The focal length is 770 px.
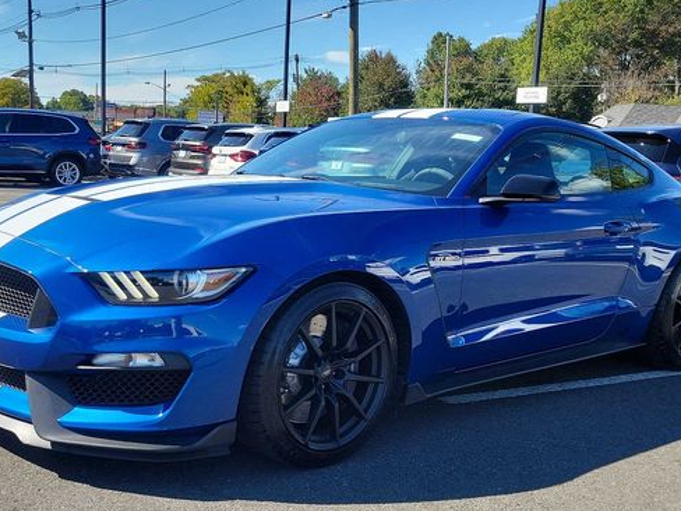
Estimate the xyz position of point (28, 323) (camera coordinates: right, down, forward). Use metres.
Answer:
(-1.12, 0.24, 2.77)

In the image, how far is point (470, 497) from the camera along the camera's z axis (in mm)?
3025

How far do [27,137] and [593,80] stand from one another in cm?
6955

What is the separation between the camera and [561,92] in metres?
74.8

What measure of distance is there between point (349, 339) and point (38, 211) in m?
1.43

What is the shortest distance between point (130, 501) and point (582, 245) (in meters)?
2.68

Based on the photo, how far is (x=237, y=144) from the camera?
15.5 m

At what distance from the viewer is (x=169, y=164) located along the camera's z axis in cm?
1813

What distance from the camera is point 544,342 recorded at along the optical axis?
406cm

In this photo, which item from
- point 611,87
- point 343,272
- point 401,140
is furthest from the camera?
point 611,87

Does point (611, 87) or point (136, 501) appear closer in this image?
point (136, 501)

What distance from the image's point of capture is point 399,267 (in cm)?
331

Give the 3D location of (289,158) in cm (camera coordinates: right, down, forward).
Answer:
(-29, -55, 446)

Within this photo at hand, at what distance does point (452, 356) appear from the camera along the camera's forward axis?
358 centimetres

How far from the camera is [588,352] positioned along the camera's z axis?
4.42 meters

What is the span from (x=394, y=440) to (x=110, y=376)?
4.68 feet

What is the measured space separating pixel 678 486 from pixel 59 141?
57.0 ft

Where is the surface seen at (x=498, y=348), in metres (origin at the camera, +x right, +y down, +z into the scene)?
(0.78, 0.46, 3.79)

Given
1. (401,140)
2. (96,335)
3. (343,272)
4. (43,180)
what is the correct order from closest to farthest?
(96,335) < (343,272) < (401,140) < (43,180)

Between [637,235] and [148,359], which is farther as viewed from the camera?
[637,235]

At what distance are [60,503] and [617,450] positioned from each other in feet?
8.12

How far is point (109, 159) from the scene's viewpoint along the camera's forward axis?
1843 cm

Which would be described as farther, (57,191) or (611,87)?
(611,87)
